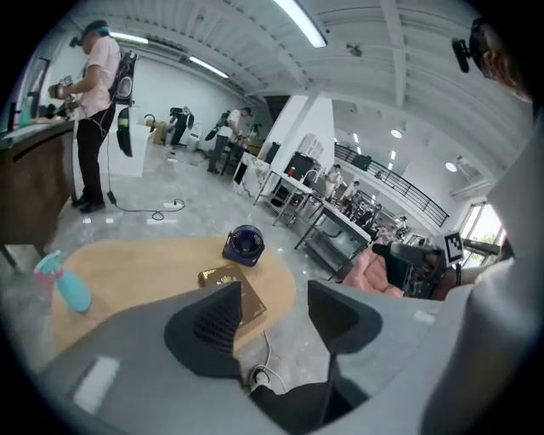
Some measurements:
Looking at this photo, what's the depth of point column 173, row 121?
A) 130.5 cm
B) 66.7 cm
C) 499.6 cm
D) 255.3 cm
D
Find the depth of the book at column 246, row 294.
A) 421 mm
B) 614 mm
A
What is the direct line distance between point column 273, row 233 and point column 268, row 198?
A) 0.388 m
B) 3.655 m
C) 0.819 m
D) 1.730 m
C
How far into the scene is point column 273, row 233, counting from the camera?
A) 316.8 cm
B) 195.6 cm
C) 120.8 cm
B
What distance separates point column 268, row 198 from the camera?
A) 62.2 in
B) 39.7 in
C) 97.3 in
C
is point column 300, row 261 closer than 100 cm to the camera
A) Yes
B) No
B
